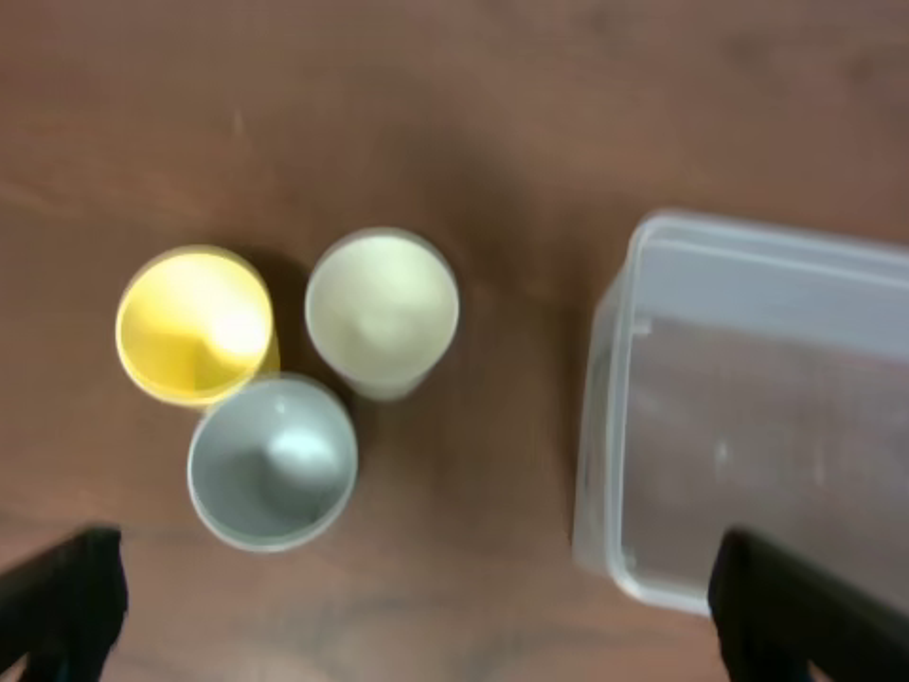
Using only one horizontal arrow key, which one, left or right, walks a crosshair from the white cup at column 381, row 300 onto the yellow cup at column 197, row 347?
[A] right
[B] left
[B]
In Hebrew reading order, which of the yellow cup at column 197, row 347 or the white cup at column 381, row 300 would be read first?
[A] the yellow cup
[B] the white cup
[B]
